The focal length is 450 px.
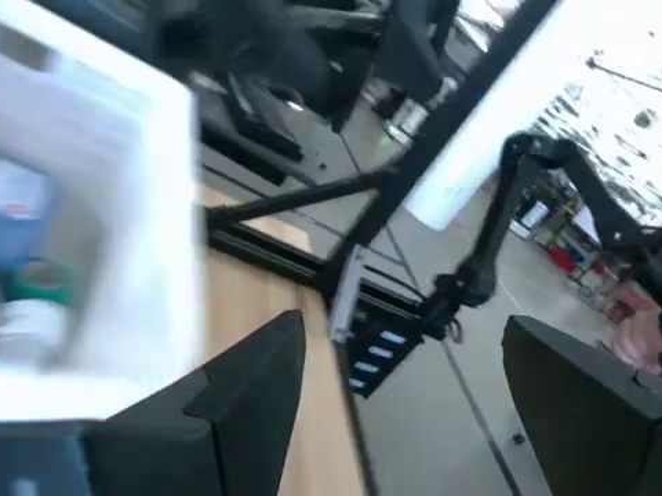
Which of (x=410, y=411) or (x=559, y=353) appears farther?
(x=410, y=411)

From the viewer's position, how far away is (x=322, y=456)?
1.536 feet

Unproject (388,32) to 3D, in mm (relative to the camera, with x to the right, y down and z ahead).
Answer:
(34, -129, 265)

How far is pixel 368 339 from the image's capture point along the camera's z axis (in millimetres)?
798

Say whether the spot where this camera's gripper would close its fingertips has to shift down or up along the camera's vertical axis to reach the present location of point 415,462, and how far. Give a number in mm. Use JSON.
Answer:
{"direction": "down", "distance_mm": 862}

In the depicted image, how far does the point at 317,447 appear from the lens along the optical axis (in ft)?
1.561

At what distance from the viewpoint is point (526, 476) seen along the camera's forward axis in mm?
2161

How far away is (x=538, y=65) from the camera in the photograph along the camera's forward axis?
3.419m

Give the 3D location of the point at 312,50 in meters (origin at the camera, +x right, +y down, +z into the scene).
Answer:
(-0.008, -0.091, 0.206)

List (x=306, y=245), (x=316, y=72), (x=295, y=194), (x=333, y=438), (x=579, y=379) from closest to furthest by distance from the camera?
1. (x=579, y=379)
2. (x=316, y=72)
3. (x=333, y=438)
4. (x=295, y=194)
5. (x=306, y=245)

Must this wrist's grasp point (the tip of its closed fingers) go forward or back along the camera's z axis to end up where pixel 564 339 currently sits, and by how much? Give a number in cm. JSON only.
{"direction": "back", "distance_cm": 2.4}

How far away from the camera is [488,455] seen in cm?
211.5

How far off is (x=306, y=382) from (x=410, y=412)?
1.650 metres

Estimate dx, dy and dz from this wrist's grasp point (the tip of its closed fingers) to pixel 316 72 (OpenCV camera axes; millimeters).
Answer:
(-25, -100, 97)

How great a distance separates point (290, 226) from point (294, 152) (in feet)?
0.696

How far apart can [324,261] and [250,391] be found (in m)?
0.691

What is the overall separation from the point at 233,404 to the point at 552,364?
56 millimetres

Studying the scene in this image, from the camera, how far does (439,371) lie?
97.23 inches

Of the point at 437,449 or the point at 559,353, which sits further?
the point at 437,449

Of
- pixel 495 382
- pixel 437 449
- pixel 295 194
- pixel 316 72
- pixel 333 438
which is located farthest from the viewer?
pixel 495 382

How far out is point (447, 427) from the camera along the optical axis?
82.69 inches

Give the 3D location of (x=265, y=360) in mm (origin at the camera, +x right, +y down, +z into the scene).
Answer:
(-11, 19, 78)

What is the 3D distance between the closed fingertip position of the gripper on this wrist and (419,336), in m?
0.733

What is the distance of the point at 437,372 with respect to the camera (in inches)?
96.41

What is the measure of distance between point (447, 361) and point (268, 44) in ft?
8.574

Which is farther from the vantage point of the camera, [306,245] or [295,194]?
[306,245]
